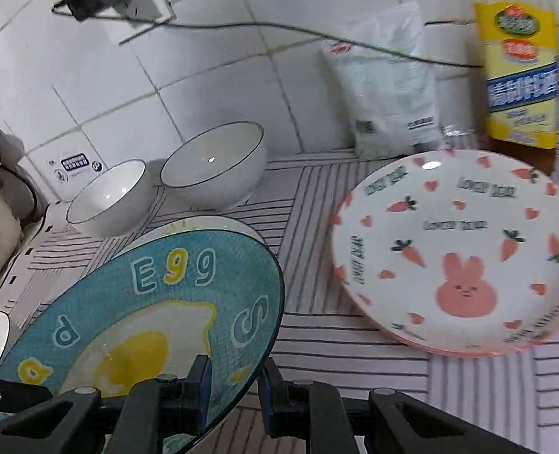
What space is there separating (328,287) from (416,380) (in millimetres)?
102

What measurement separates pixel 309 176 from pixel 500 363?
27.0 centimetres

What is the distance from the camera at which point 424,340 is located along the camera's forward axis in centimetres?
19.7

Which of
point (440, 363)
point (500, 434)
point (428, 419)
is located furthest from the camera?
point (440, 363)

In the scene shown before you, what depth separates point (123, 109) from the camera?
454mm

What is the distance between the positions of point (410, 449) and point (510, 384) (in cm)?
17.5

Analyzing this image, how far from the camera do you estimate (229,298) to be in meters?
0.199

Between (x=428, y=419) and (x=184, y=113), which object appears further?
(x=184, y=113)

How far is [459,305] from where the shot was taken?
0.225 m

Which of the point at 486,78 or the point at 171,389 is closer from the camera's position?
the point at 171,389

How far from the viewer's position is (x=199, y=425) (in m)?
0.084

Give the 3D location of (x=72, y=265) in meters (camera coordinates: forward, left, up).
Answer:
(0.433, 0.271, -0.045)

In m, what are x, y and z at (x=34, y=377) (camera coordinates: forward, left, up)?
(0.185, 0.155, -0.092)

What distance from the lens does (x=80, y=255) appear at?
0.442 m

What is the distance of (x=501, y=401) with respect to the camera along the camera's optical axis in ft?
0.572

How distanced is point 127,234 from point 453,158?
0.372 metres

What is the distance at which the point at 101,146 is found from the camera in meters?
0.506

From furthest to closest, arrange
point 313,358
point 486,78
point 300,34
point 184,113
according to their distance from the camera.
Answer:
point 184,113, point 300,34, point 486,78, point 313,358

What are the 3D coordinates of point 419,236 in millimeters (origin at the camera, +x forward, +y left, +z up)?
(280, -111, -5)

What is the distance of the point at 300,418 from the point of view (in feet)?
0.287

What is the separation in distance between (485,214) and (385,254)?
0.313ft

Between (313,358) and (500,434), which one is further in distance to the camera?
(313,358)

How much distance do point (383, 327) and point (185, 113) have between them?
360 millimetres
